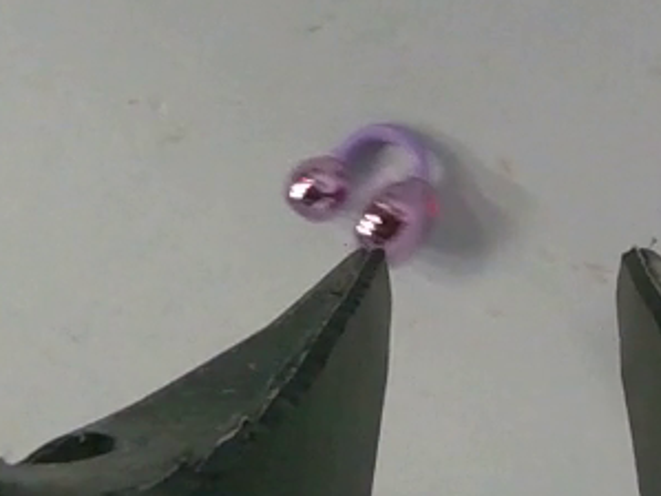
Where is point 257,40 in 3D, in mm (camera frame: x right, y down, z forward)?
(-14, -42, 193)

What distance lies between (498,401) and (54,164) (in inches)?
4.25

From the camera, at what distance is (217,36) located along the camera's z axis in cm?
19.5

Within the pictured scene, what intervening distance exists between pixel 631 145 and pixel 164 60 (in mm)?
96

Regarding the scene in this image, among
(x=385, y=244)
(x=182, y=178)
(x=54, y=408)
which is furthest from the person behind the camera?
(x=54, y=408)

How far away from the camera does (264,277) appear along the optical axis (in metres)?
0.21

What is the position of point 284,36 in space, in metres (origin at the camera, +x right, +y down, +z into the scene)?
(-0.009, -0.042, 0.191)

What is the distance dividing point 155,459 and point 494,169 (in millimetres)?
126

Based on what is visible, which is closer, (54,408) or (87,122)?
(87,122)

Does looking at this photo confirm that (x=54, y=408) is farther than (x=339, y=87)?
Yes

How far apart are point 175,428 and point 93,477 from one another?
1.6cm

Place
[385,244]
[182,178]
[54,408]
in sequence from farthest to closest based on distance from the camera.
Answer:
1. [54,408]
2. [182,178]
3. [385,244]

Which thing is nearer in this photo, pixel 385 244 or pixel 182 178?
pixel 385 244

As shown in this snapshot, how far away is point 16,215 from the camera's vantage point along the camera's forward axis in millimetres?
223

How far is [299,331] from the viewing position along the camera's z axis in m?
0.11

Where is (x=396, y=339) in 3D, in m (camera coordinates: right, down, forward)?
(0.015, 0.019, 0.207)

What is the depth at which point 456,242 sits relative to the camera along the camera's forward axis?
0.643 ft

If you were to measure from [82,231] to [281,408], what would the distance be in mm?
141

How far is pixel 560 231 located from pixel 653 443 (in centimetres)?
7.6

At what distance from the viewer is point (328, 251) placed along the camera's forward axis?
204 millimetres

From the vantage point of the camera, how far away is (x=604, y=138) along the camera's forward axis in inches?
7.07

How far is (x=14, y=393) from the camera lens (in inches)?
9.43

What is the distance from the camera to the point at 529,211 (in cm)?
18.9
